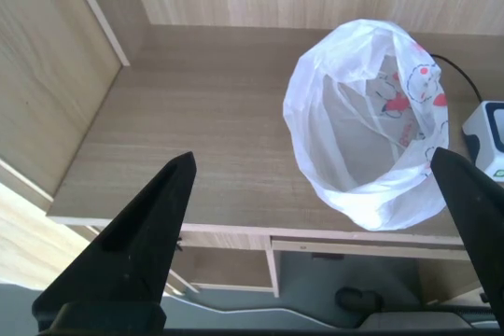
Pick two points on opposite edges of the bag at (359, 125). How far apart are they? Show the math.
Real size ≈ 22.6 cm
Endpoints: (287, 125), (447, 125)
Size in the image = 447 - 287 = 160 px
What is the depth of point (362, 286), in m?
1.062
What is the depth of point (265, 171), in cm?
48.1
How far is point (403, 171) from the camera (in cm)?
38.5
